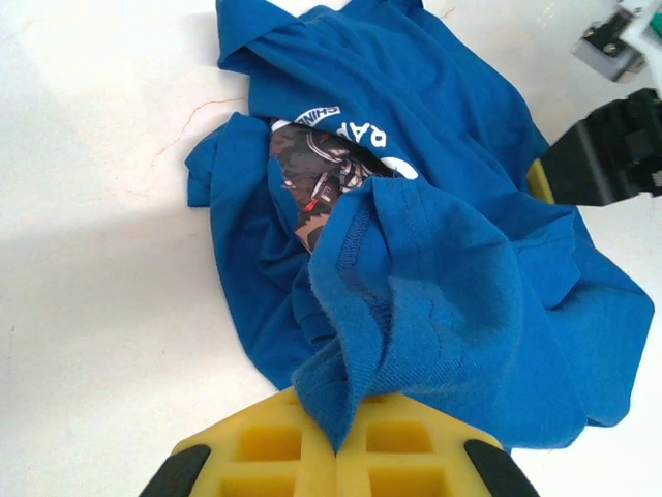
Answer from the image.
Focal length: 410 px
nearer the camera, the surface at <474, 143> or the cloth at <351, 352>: cloth at <351, 352>
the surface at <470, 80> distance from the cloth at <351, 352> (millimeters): 349
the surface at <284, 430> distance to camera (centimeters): 7.2
